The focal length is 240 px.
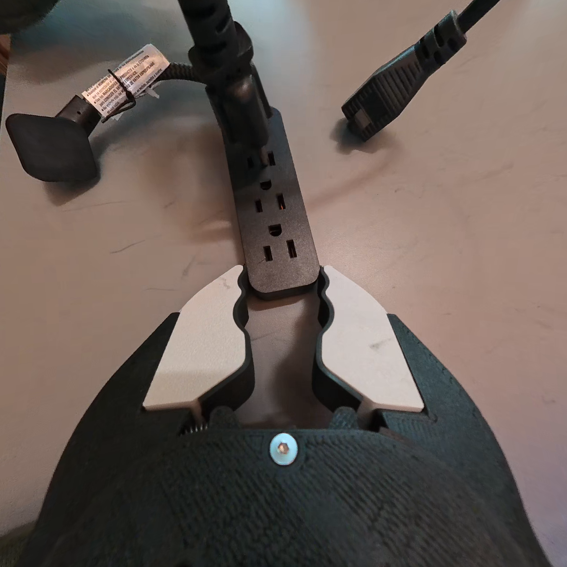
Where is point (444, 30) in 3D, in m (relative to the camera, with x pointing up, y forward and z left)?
(0.126, 0.118, -0.080)

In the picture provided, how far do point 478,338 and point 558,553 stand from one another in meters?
0.104

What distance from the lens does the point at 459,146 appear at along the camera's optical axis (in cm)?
17.0

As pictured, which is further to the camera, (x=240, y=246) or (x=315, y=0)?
(x=315, y=0)

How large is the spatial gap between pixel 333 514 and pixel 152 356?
6.2 centimetres

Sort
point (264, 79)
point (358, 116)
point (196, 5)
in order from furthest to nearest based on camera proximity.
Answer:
1. point (264, 79)
2. point (358, 116)
3. point (196, 5)

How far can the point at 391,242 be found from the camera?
0.154m

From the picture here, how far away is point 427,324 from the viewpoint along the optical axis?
14.1 centimetres

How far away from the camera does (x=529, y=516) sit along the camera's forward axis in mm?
119

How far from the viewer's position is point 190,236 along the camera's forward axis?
0.504ft

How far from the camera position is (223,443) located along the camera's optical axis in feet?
0.167

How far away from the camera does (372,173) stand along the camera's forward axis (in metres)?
0.165

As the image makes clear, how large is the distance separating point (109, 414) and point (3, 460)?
0.134m

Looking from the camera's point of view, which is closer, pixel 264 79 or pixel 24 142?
pixel 24 142

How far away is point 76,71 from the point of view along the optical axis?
18.3 cm

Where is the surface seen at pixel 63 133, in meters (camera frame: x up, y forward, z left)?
(0.086, 0.137, 0.126)

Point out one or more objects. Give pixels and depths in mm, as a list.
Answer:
- black power strip [276, 214]: 132 mm
- prong [263, 156]: 137 mm

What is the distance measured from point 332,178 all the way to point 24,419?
229 mm
